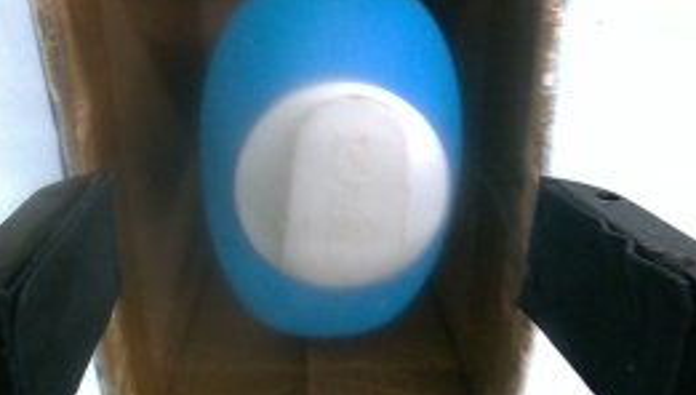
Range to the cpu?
I'd need a view that shows the cpu, and this one doesn't.
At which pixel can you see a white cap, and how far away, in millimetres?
column 337, row 201, 74 mm
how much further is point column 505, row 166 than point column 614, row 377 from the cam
45 mm
